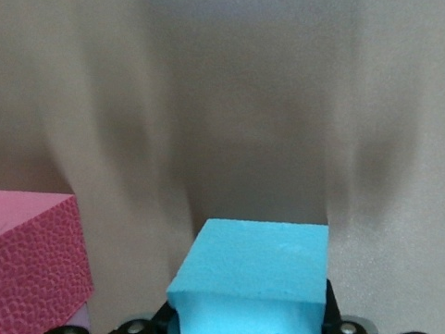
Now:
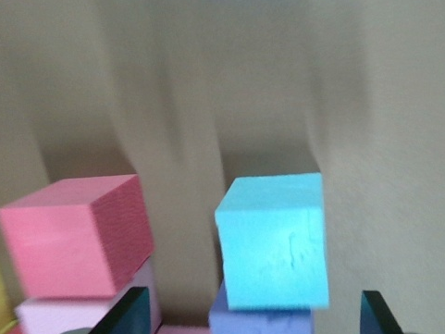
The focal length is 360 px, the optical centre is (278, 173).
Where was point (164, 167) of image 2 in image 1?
[112, 190]
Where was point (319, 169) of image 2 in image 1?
[327, 220]
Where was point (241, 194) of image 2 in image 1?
[212, 255]
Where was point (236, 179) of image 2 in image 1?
[208, 221]
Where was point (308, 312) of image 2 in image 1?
out of view
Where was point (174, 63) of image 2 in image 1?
[135, 47]
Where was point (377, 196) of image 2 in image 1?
[402, 263]
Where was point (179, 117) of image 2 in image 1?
[136, 125]
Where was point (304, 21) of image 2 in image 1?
[331, 7]
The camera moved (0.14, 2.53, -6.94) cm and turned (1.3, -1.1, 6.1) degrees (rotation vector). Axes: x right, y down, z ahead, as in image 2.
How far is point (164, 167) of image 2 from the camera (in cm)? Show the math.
In image 1: (112, 190)
Lens distortion: small
Corrected for the turn = (112, 190) rotated by (-1.3, 1.1, -6.1) degrees = (123, 215)
Shift in y = 215 - 167 = 48 px
Pixels from centre = 215 - 173 = 42 px
Depth = (focal length * move down - pixels from centre * move ahead) / shift = (360 * 2.53 - 42 * (-6.94)) / 48 = (910.8 - (-291.48)) / 48 = 1202.28 / 48 = 25.0 cm
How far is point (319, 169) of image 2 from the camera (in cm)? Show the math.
In image 1: (327, 220)
Lens distortion: small
Corrected for the turn = (327, 220) rotated by (-1.3, 1.1, -6.1) degrees = (339, 223)
Shift in y = 223 - 169 = 54 px
Pixels from centre = 223 - 173 = 50 px
Depth = (focal length * move down - pixels from centre * move ahead) / shift = (360 * 2.53 - 50 * (-6.94)) / 54 = (910.8 - (-347)) / 54 = 1257.8 / 54 = 23.3 cm
